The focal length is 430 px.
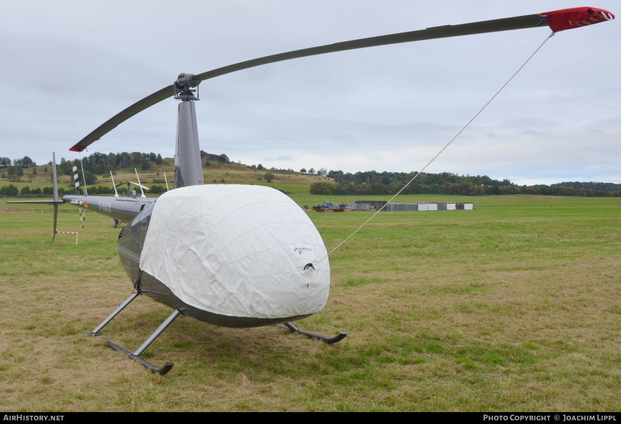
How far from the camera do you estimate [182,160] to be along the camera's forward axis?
290 inches

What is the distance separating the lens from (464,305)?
8.84 metres

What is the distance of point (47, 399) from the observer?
4.86 meters

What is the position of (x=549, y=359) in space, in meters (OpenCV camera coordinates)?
(3.29, 2.02, 5.96)

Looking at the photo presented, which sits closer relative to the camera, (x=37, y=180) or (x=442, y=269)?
(x=442, y=269)

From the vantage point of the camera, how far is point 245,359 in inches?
241

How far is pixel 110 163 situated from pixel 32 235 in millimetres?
6316

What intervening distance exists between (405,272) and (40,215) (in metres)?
36.4

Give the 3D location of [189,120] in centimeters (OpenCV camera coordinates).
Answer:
(-204, -154, 731)

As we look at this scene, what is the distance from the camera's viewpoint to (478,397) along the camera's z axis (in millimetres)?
4793

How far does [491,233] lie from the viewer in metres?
22.3

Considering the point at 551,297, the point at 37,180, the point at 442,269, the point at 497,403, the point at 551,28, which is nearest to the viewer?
the point at 551,28

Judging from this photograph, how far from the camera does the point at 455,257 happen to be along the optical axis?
1524 centimetres

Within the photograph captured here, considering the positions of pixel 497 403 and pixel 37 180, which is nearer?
pixel 497 403

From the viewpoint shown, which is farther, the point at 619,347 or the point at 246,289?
the point at 619,347

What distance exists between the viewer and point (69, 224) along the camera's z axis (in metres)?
28.6

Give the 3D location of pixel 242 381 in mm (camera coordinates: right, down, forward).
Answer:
(-829, 2080, 5320)

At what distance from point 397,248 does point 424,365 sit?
11803 millimetres

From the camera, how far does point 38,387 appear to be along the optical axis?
5.16m

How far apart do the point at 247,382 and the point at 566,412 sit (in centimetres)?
348

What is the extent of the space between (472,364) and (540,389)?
926mm

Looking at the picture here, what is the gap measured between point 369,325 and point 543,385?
3145 mm

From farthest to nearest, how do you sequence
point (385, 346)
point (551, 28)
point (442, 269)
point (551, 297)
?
1. point (442, 269)
2. point (551, 297)
3. point (385, 346)
4. point (551, 28)
